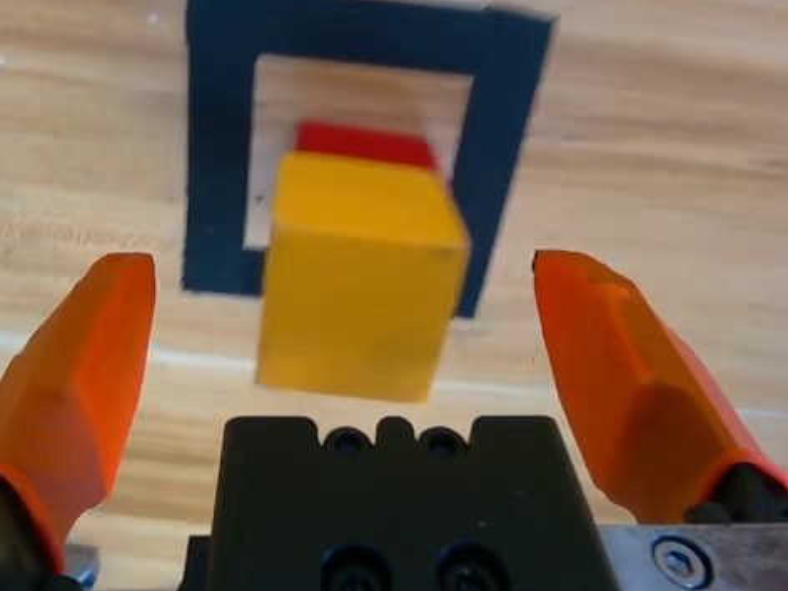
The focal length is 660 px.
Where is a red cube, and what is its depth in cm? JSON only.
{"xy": [366, 142], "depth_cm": 19.8}
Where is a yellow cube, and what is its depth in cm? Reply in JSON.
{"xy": [363, 271], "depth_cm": 12.8}
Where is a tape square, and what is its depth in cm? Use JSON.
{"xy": [217, 142], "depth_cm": 20.1}
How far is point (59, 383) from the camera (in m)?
0.10
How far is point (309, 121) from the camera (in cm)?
19.7
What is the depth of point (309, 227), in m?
0.13
